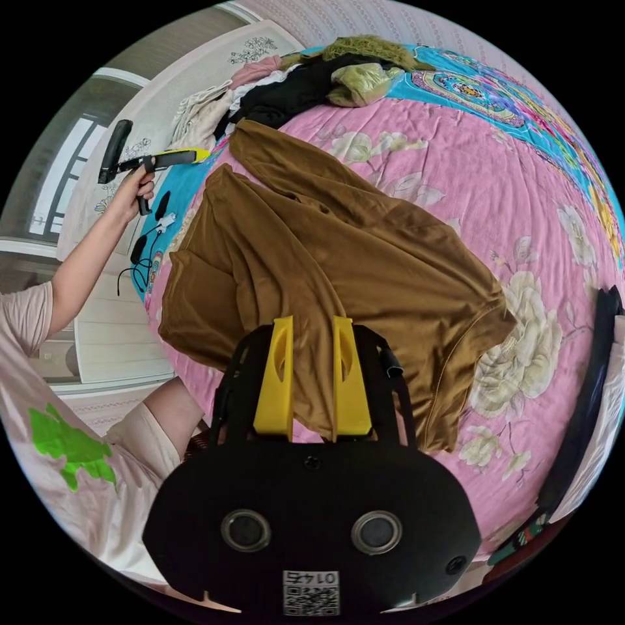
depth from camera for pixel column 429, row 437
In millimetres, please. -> 178 millimetres.
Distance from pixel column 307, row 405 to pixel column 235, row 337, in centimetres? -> 16.3 centimetres.
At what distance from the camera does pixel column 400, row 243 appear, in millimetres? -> 204 millimetres.
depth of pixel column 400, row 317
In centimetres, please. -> 21.4 centimetres.
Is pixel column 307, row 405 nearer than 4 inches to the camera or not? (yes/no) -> No.
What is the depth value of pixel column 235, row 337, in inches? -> 11.7 inches.
